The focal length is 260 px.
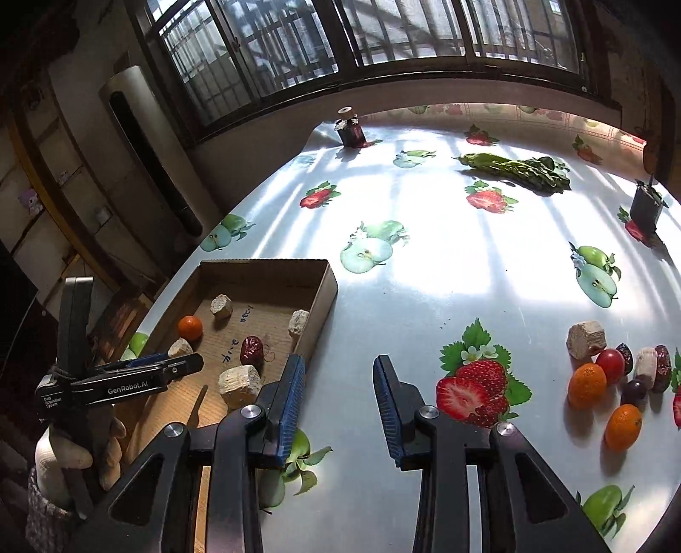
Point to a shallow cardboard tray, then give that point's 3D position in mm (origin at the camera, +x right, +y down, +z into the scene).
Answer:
(327,289), at (-8, -3, 237)

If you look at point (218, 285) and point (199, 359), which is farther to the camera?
point (218, 285)

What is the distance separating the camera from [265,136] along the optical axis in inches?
51.89

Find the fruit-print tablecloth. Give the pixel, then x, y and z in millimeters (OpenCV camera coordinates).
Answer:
(425,238), at (99, -61, 274)

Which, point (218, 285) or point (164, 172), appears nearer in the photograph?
point (218, 285)

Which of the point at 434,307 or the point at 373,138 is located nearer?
the point at 434,307

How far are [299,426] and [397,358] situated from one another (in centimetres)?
9.4

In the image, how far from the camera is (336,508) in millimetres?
134

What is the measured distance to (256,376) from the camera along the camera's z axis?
0.665 ft

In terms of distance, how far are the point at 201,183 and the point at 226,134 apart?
458 millimetres

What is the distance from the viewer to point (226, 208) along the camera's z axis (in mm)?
1932

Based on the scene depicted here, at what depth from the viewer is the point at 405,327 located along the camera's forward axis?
21.3 cm

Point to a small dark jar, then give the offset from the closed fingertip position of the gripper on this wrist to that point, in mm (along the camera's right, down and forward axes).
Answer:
(350, 128), offset (31, -414, 381)

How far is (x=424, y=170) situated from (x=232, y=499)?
1.487 ft

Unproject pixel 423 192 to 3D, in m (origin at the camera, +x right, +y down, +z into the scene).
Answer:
(0.123, -0.144, 0.336)

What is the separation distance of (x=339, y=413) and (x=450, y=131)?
0.590 meters

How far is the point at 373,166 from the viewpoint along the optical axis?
0.436 meters

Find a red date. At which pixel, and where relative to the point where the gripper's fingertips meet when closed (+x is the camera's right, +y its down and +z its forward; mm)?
(252, 349), offset (-76, 13, 92)

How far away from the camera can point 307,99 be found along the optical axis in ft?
3.493

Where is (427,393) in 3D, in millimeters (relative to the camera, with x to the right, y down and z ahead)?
(66, 72, 173)

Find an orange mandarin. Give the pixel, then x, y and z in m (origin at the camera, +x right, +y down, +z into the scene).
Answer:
(189, 328), at (-0.168, 0.039, 0.263)

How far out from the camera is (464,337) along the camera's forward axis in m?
0.190

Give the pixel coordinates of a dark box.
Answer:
(645,209)
